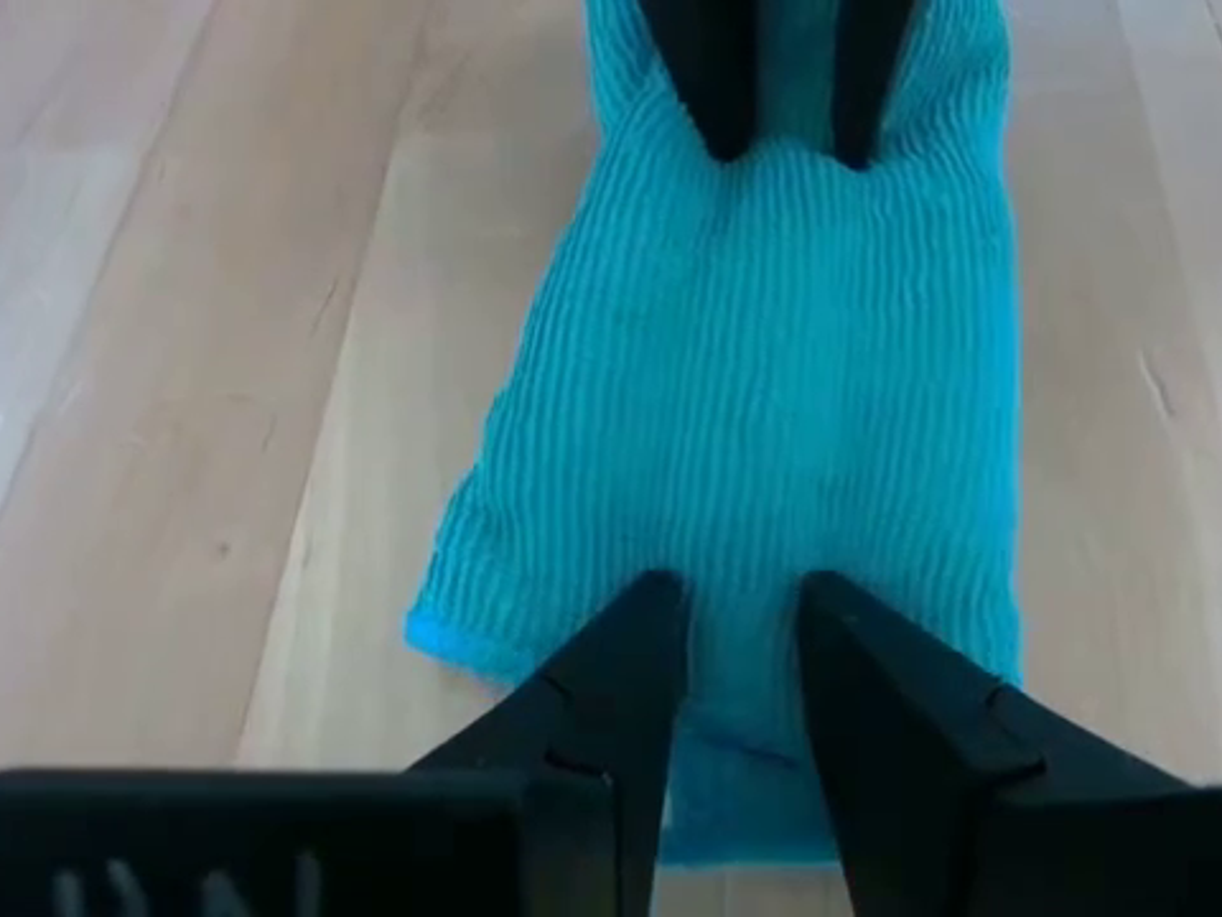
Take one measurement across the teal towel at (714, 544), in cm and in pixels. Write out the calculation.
True size ≈ 10.6 cm
Edge pixels: (714, 161), (714, 862)
Apparent size = 862 − 161 = 701 px
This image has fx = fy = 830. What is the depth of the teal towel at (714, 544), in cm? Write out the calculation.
Distance from the camera = focal length × true size ÷ apparent size = 830 × 10.6 ÷ 701 = 12.6 cm
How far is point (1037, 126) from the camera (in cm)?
14.9
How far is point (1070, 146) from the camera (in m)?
0.147
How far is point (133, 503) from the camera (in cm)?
12.4
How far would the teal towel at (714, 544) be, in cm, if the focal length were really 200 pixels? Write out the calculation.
Distance from the camera = focal length × true size ÷ apparent size = 200 × 10.6 ÷ 701 = 3.0 cm
